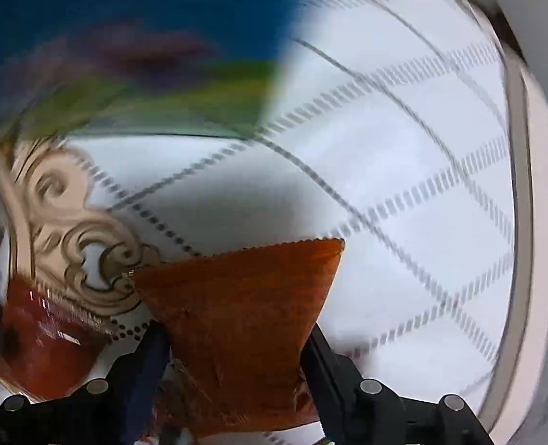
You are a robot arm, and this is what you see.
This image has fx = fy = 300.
(1) Distance from camera to the spot at (x=354, y=268): does it exceed 7.3 in?
Solution: no
(2) Which object, the orange crinkle-edged packet located at (x=240, y=292) or the white patterned tablecloth located at (x=404, y=167), has more distance to the camera?
Solution: the white patterned tablecloth
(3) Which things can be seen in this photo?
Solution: Two reddish-brown packets, a blue and green object, black gripper fingers and a patterned white surface
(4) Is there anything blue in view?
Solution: Yes, the blurry object at the top left is partly blue.
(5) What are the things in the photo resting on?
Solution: A white surface with a patterned design
